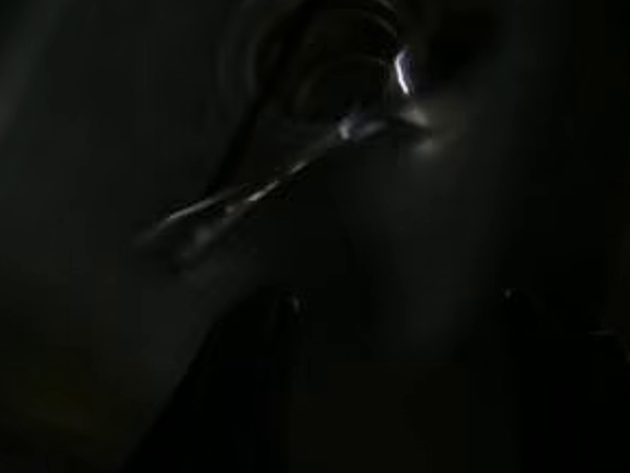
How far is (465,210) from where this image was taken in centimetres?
36.8

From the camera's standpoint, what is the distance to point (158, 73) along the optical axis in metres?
0.409

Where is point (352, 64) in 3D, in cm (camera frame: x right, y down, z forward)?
(1.7, -7.8, 39.7)

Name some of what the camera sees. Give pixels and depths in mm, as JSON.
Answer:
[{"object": "thin metal utensil", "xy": [260, 195], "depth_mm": 381}]

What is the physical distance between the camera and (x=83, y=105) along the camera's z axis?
40.8cm

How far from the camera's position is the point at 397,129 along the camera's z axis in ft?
1.264

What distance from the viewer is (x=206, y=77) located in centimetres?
40.7

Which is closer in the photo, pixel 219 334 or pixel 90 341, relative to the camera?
pixel 219 334

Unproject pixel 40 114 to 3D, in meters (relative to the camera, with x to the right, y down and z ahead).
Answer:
(-0.126, -0.056, 0.408)

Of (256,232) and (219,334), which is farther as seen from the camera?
(256,232)

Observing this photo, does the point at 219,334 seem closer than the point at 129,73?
Yes

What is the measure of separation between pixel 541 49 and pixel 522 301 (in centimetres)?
31.6

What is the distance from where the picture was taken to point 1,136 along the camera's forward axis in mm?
405

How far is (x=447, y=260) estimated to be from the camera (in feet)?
1.183

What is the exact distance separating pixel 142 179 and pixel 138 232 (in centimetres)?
2.4

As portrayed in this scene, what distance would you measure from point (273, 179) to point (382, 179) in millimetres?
47

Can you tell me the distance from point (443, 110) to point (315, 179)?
0.213ft

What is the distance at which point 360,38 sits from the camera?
1.311 feet
